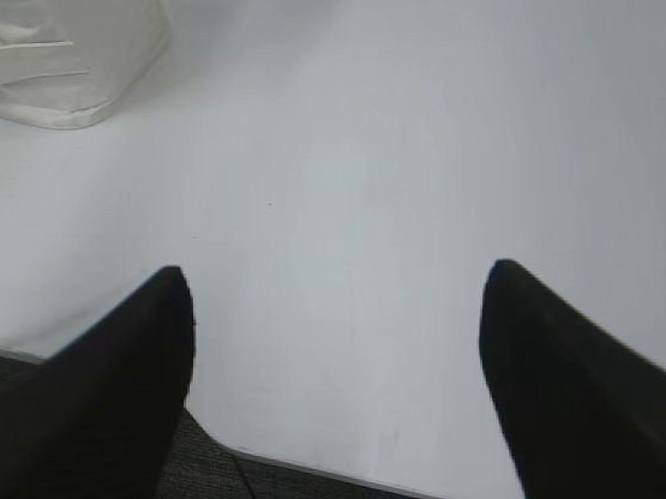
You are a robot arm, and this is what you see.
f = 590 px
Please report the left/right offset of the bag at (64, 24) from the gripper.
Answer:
Roughly 0.143 meters left for the bag at (64, 24).
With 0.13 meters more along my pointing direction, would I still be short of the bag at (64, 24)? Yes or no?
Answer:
yes
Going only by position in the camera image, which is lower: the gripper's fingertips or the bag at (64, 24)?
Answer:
The gripper's fingertips are lower in the camera image.
